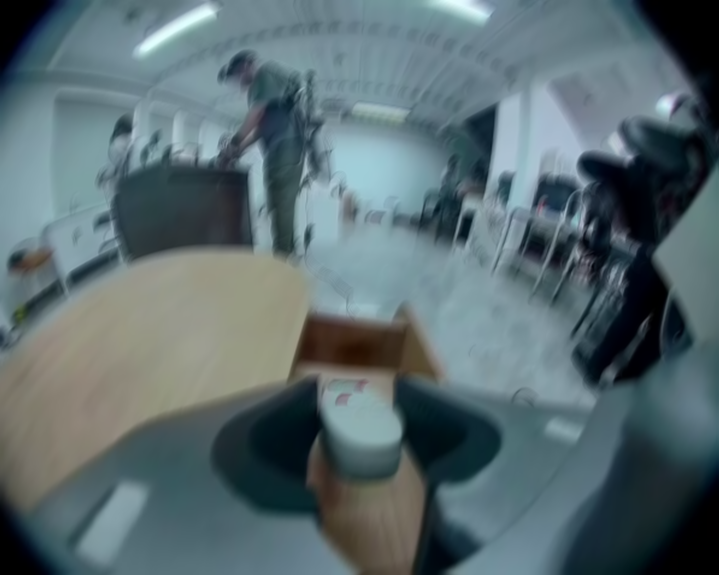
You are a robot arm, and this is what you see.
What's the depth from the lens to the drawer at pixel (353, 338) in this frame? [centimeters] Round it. 26 centimeters
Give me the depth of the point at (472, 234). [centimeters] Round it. 208 centimeters
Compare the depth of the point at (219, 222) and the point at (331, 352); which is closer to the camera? The point at (331, 352)
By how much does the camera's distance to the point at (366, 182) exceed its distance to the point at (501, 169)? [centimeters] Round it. 230 centimeters
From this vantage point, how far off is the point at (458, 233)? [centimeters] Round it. 238 centimeters
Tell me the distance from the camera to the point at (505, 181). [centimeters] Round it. 210 centimeters
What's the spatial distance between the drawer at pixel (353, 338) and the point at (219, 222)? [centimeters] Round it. 113 centimeters
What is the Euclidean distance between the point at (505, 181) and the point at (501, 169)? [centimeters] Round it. 37 centimeters
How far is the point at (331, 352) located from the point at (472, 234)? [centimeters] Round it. 248 centimeters
